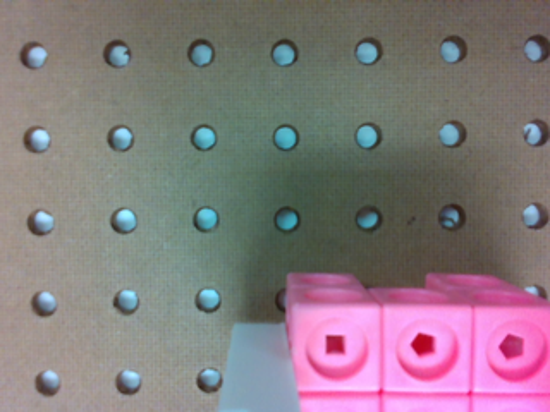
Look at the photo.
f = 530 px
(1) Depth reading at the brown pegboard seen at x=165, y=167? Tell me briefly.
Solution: The distance from the camera to the brown pegboard seen at x=165, y=167 is 16.2 cm.
